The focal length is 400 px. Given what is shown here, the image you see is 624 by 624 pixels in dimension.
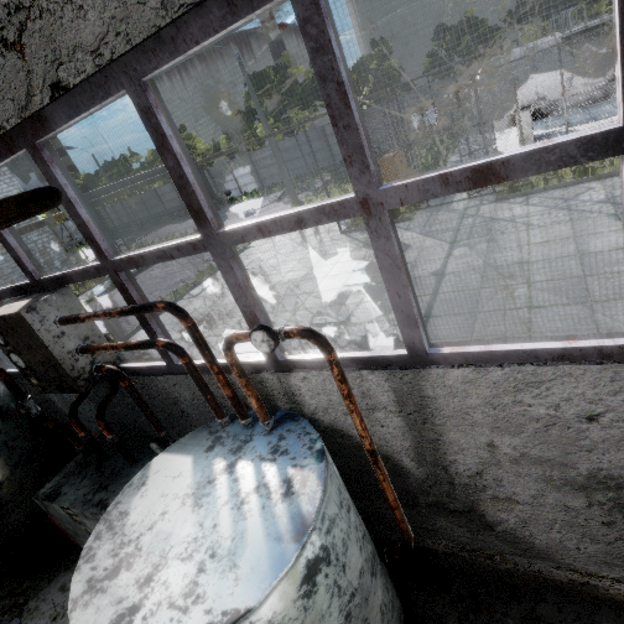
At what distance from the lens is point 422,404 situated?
2.97 meters

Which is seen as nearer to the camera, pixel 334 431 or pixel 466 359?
pixel 466 359

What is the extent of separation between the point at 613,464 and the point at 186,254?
3.42 m

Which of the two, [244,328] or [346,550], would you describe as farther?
[244,328]

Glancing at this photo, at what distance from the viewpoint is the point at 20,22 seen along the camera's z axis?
2633 mm

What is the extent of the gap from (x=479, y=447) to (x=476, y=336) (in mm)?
4626

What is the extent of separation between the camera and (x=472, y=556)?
379 cm

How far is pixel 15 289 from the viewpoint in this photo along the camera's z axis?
4.71m

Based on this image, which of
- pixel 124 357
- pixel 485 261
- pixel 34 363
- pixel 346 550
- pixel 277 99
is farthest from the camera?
pixel 277 99

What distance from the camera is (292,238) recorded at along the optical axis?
1872 centimetres

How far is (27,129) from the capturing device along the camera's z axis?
3.21 meters

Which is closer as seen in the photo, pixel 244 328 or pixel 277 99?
pixel 244 328

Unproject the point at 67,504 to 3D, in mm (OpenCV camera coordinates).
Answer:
(-2708, 2138, 4741)

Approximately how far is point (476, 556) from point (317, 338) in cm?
282

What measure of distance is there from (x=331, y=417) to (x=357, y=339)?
5.28 metres

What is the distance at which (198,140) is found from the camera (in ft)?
150

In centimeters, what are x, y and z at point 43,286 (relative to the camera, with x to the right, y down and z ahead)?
(-282, -28, 442)

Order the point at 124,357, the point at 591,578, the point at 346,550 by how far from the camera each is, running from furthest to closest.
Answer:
the point at 124,357
the point at 591,578
the point at 346,550

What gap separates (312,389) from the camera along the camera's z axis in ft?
11.2

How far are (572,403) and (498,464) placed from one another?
848 millimetres

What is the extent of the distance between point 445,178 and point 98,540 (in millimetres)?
3618

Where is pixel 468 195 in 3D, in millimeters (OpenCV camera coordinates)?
(5850, -4367, 14163)

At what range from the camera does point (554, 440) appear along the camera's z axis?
2.64m
